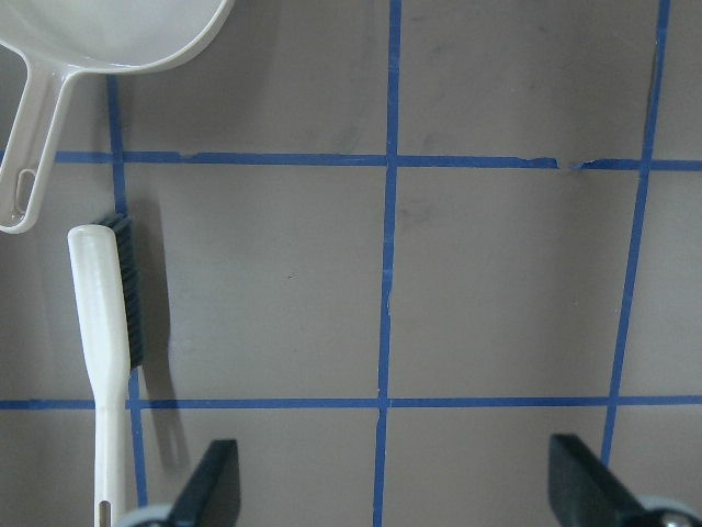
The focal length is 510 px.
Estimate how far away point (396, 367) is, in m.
0.501
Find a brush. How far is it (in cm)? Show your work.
Position in the image: (101, 247)
Endpoints: (99, 222), (124, 491)
Size in the image = sqrt((124 - 99)^2 + (491 - 222)^2) = 270 px
Real size ≈ 23.7 cm
Distance from the camera = focal length * real size / size in the image = 510 * 23.7 / 270 = 44.8 cm
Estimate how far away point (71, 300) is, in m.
0.473
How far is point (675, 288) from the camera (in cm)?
49.6
